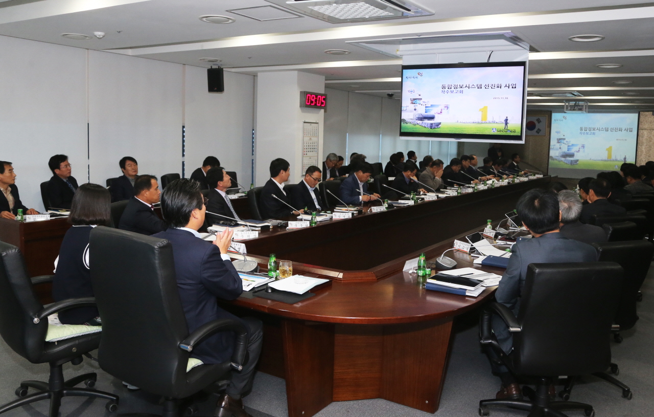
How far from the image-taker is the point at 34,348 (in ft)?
7.39

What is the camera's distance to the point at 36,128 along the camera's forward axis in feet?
19.1

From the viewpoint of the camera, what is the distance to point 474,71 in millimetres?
5199

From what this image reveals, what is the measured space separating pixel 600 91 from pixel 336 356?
8.82m

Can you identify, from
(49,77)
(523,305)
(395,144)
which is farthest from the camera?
(395,144)

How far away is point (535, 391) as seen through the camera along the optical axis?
2572 millimetres

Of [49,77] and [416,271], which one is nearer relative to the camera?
[416,271]

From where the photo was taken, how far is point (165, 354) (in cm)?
194

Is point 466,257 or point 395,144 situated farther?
point 395,144

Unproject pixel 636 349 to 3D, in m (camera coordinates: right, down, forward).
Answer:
(2.10, 0.95, 3.61)

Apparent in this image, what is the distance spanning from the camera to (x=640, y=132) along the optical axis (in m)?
14.7

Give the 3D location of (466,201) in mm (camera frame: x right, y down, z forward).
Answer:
(1903, -91, 7285)

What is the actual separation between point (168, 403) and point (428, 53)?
4637 millimetres

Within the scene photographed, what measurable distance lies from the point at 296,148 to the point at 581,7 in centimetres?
468

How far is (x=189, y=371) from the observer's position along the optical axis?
205cm

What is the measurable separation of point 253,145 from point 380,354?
666cm

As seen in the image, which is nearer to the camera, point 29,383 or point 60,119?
point 29,383

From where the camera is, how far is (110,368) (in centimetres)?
210

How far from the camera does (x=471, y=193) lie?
7.43m

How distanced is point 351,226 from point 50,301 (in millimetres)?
2457

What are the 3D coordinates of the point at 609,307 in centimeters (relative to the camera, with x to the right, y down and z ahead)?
(120, 42, 226)

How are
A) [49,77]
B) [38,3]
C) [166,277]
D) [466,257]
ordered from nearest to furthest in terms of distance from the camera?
1. [166,277]
2. [466,257]
3. [38,3]
4. [49,77]

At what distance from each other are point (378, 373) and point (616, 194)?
4.55m
